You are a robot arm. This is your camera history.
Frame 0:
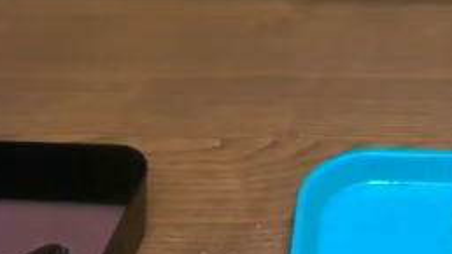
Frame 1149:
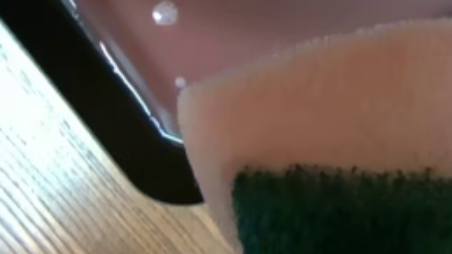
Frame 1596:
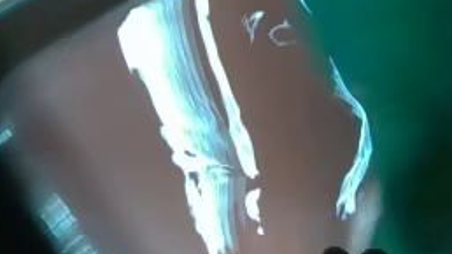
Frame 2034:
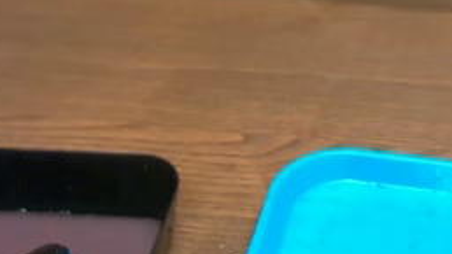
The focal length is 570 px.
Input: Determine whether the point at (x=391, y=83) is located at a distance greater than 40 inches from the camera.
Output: nope
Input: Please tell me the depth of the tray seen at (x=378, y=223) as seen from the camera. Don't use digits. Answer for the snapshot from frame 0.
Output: thirteen inches
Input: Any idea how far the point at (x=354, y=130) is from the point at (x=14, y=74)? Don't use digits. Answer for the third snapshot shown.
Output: three inches
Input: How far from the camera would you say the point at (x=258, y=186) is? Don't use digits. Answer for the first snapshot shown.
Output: fifteen inches
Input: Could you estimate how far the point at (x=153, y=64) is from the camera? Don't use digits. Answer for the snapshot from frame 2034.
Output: twenty inches
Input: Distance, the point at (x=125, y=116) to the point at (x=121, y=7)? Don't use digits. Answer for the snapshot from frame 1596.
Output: one inch
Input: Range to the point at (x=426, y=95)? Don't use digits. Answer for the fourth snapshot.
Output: seventeen inches
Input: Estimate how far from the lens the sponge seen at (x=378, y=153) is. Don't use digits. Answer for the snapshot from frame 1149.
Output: three inches
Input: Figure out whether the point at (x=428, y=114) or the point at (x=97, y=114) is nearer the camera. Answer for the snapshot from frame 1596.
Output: the point at (x=428, y=114)
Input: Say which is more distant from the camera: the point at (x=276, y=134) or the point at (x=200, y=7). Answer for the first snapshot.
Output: the point at (x=200, y=7)
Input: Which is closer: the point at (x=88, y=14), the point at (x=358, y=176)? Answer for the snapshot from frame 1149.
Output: the point at (x=358, y=176)
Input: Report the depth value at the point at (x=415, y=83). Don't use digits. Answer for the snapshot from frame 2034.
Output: eighteen inches
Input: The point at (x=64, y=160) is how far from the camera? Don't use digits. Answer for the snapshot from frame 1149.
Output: twelve inches
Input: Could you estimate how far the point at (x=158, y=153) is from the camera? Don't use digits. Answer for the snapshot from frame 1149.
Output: eleven inches
